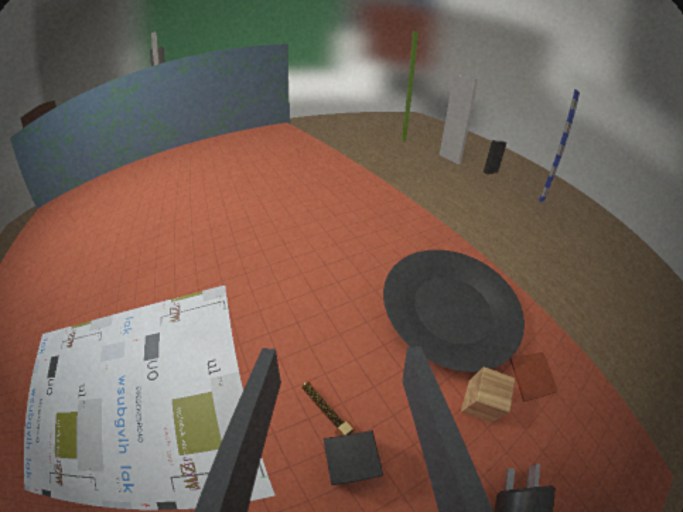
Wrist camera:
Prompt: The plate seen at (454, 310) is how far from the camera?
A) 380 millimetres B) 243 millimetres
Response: B)

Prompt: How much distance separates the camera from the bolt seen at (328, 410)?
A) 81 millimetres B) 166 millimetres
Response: B)

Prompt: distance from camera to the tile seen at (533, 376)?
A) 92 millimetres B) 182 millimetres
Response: B)

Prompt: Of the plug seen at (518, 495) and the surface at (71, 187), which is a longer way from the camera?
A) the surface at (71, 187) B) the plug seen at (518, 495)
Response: A)

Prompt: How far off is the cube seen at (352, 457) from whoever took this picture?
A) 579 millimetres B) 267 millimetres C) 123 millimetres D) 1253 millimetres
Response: C)

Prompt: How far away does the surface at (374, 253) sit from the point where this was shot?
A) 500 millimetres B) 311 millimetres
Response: B)

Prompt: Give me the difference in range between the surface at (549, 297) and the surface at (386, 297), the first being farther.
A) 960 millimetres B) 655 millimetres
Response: A)

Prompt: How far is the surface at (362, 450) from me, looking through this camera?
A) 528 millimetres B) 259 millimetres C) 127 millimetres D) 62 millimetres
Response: C)

